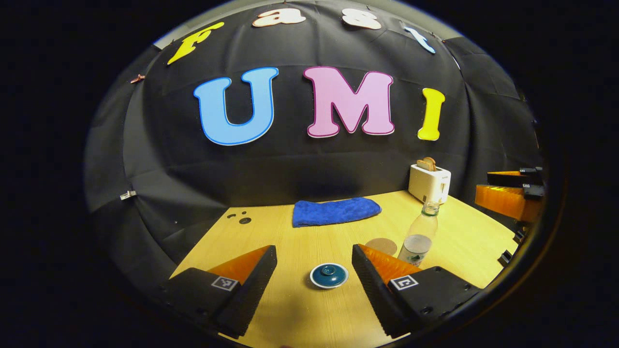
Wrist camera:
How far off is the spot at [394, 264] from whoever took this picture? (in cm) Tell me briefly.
Seen from the camera, the spot at [394, 264] lies at a depth of 9.5 centimeters.
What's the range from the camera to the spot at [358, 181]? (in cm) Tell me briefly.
The camera sees the spot at [358, 181] at a depth of 64.3 centimeters.
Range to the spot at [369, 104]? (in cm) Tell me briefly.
The distance from the camera to the spot at [369, 104] is 48.6 centimeters.
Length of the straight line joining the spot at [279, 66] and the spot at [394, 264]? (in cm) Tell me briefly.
The distance of the spot at [279, 66] from the spot at [394, 264] is about 64.2 centimeters.
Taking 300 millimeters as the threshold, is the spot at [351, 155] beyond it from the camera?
Yes.
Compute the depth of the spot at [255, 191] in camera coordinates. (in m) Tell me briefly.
From where the picture was taken, the spot at [255, 191] is about 0.627 meters away.
